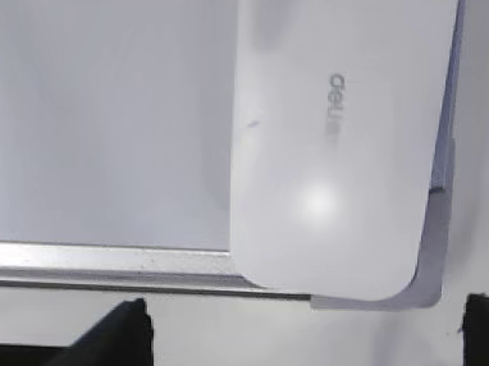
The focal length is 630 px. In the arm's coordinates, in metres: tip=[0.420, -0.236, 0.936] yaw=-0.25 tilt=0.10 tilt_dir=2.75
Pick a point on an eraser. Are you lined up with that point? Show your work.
Eraser: at (338, 101)
Spot straight below the gripper: (324, 190)
Gap right in the picture: about 0.004 m
Gap up in the picture: about 0.027 m
Picture right, in the arm's axes = (cos(yaw), sin(yaw)) = (cos(-0.25), sin(-0.25)) = (0.969, -0.247)
Picture up, in the arm's axes = (-sin(yaw), cos(yaw)) = (0.247, 0.969)
Move = gap right * picture right + gap up * picture up = 0.004 * (0.969, -0.247) + 0.027 * (0.247, 0.969) = (0.011, 0.025) m
Goal = tip + move = (0.420, -0.236) + (0.011, 0.025) = (0.431, -0.211) m
Length of the move = sqrt(0.011^2 + 0.025^2) = 0.027 m
Lined up (within 0.02 m)? 0.027 >= 0.02, so no
